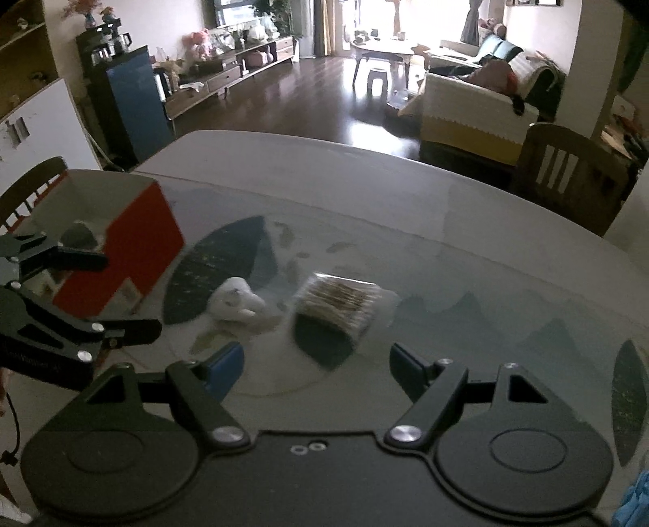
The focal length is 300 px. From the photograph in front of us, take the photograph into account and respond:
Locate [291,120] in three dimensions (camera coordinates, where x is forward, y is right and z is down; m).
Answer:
(2.268, -0.229, -1.323)

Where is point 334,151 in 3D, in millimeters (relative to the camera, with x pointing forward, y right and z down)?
(507, 28, -230)

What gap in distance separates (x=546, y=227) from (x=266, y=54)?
3.756m

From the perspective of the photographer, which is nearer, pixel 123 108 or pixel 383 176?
pixel 383 176

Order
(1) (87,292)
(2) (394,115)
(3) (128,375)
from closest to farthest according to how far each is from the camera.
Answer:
(3) (128,375) < (1) (87,292) < (2) (394,115)

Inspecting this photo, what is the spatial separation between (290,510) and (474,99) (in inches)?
72.89

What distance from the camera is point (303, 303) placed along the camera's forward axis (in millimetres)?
297

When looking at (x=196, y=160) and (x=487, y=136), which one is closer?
(x=196, y=160)

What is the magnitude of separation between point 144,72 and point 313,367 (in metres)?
2.474

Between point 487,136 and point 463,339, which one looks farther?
point 487,136

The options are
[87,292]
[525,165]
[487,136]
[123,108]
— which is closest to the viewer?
[87,292]

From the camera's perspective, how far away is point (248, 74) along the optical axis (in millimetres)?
2765

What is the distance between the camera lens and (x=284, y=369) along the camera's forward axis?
0.910 feet

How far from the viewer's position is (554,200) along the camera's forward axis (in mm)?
1331

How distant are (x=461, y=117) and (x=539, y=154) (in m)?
0.887

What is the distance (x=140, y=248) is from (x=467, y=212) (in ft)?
1.456

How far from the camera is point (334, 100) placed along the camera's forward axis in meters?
2.546

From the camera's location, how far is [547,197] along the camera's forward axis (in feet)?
4.336

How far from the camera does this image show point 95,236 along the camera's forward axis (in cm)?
40.0

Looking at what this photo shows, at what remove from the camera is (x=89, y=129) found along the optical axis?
66.35 inches

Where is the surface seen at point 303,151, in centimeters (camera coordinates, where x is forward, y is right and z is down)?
(51.0, -2.8, -23.1)

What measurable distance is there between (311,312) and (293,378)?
67 millimetres

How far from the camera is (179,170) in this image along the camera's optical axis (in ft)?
1.641
